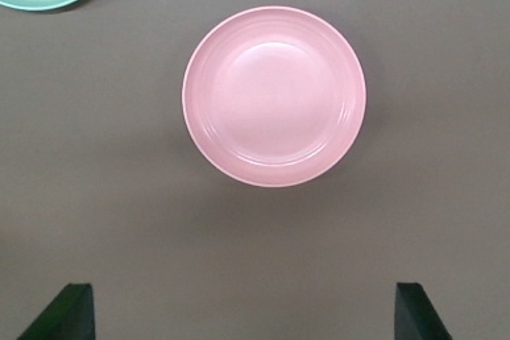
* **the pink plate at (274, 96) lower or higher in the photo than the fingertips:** Higher
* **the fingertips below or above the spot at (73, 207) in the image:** Below
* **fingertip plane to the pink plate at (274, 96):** 41 cm
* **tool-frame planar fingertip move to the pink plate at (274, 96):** Right: 1 cm, up: 3 cm
